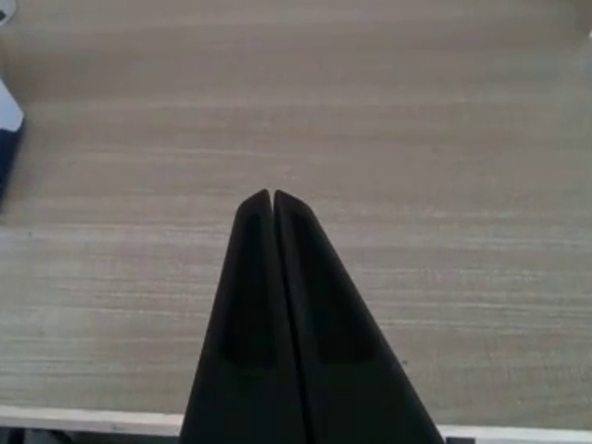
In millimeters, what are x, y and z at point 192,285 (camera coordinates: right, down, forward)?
(-74, 45, 367)

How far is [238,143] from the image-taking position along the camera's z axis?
44.2 centimetres

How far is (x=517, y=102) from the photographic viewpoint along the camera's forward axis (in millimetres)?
482

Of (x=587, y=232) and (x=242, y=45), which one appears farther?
(x=242, y=45)

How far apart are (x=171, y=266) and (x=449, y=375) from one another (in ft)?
0.66

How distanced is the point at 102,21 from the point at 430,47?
1.081 feet

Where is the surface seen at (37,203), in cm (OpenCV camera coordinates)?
(-20.7, -1.5, 39.9)

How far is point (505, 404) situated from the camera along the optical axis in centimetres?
33.8

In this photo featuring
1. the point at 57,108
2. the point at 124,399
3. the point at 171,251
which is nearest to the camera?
the point at 124,399

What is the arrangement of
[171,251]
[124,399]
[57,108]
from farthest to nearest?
[57,108], [171,251], [124,399]

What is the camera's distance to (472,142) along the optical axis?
454 millimetres

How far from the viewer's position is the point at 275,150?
1.444 ft

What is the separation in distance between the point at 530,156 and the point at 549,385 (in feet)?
0.61

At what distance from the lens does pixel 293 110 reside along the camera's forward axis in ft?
1.53

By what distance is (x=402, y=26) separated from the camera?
0.54 metres

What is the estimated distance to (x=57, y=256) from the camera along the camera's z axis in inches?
14.68

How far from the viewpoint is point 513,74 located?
501 millimetres

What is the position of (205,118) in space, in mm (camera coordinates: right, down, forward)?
(-80, -91, 457)

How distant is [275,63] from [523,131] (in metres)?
0.22

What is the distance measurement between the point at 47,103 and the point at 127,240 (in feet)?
0.58

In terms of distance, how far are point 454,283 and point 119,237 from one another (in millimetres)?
245

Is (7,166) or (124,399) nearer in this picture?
(124,399)
